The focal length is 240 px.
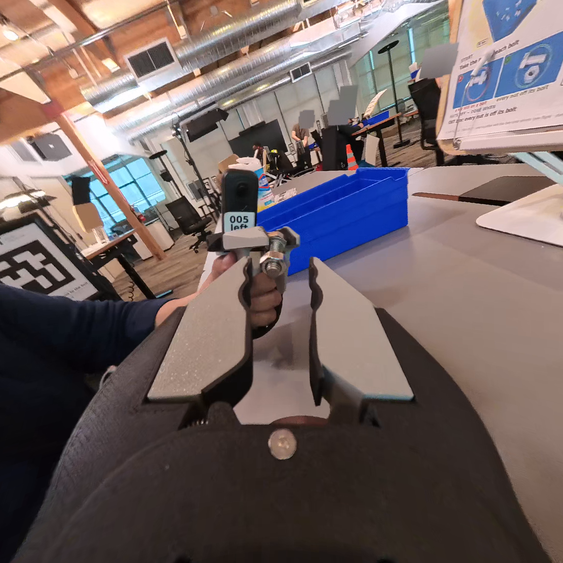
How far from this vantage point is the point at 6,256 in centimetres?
67.3

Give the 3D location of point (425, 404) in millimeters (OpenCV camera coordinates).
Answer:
(37, 32, 61)

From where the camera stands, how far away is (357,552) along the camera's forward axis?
3.7 centimetres

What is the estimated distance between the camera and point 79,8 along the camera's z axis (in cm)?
295.8

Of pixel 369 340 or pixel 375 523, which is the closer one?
pixel 375 523

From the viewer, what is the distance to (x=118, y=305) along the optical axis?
1.321 feet

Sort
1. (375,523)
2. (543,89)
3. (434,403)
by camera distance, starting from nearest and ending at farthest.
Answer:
(375,523), (434,403), (543,89)

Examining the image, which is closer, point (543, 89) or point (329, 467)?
point (329, 467)

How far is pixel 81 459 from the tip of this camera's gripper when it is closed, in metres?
0.122

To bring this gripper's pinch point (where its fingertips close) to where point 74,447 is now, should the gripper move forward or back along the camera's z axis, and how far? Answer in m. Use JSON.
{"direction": "back", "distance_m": 0.100}

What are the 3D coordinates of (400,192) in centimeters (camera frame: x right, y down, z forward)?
(20.9, -15.6, 41.5)

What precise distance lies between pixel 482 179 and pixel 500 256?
1.052 feet

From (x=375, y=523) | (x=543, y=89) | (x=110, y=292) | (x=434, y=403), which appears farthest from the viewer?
(x=110, y=292)

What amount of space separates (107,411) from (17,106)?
19.685 feet

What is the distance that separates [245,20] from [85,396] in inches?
200.27

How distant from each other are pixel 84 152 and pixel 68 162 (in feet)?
3.251

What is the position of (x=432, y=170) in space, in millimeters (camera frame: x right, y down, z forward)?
(434, -320, 679)

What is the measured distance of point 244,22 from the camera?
11.403 feet

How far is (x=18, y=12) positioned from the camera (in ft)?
8.706

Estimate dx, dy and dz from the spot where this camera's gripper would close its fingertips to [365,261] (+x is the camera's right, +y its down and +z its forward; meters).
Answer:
(0.144, -0.019, 0.250)

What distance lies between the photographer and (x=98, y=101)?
3.619 meters

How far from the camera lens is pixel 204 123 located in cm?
151.2

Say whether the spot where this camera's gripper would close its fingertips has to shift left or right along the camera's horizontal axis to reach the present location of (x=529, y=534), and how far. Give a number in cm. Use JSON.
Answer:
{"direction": "right", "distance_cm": 4.4}

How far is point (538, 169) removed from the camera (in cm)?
31.2

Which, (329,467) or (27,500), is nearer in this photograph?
(329,467)

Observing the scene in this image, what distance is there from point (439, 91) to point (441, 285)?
272.9 cm

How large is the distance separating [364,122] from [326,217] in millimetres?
4599
